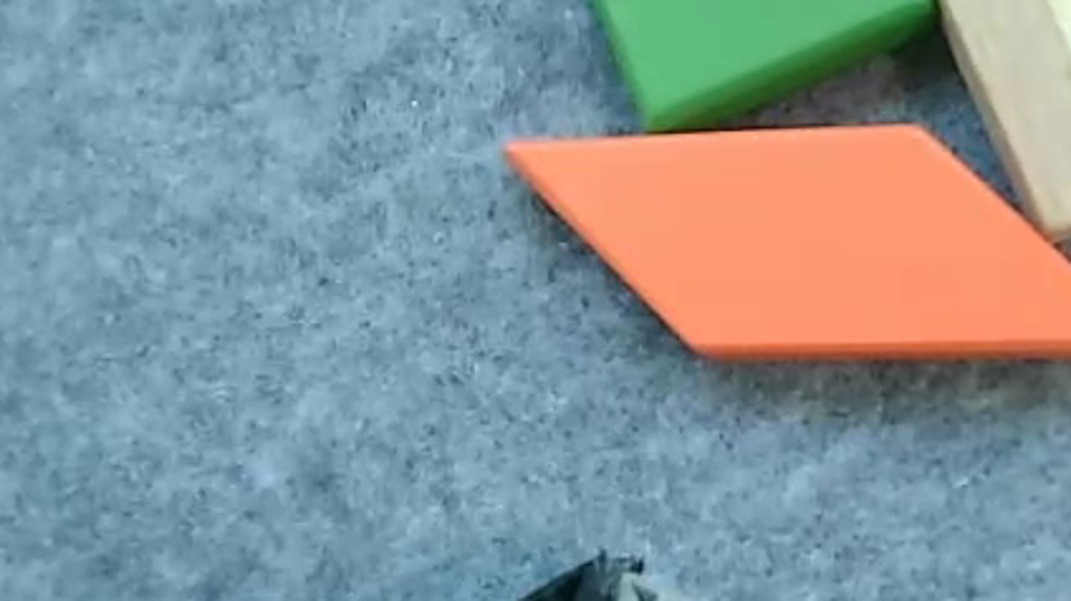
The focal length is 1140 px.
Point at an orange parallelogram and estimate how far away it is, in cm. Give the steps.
Location: (844, 241)
Endpoints: (825, 130), (825, 357)
Apparent span = 357 - 130 = 227 px
Physical span ~ 2.5 cm
Distance from the camera = focal length * physical span / apparent span = 1140 * 2.5 / 227 = 12.6 cm
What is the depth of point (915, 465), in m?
0.131
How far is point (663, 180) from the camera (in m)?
0.129
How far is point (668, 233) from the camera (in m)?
0.129
